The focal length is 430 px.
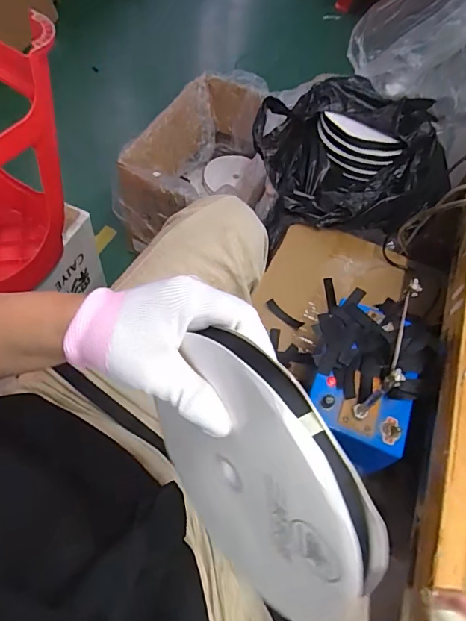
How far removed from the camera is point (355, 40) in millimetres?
729

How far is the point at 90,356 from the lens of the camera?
0.851 feet

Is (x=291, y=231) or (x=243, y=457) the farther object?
(x=291, y=231)

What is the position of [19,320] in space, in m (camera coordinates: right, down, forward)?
(-0.147, 0.007, 0.296)

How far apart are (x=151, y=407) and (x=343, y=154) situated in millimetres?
632

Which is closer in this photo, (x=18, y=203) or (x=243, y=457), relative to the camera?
(x=243, y=457)

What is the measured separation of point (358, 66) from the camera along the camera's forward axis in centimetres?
73.3

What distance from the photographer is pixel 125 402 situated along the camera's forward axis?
462mm

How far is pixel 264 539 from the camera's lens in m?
0.27

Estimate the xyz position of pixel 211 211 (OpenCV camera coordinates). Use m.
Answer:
(-0.027, -0.124, 0.544)

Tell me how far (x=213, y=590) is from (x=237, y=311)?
29.4cm

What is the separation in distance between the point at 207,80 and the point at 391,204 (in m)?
0.81

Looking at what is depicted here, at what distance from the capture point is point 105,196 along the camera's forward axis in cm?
179.0

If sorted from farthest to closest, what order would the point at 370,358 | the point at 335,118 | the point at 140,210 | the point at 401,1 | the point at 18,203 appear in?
the point at 140,210, the point at 18,203, the point at 335,118, the point at 401,1, the point at 370,358

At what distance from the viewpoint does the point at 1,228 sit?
91.4cm

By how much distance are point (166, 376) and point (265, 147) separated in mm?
772

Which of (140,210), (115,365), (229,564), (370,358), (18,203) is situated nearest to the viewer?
(115,365)

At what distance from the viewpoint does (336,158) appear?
855 mm

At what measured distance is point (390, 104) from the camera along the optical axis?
0.81m

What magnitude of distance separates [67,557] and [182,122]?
118.7cm

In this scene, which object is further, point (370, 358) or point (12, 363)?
point (370, 358)

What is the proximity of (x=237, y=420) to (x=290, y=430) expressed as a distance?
49 millimetres

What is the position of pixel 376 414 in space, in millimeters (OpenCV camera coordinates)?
(159, 116, 480)
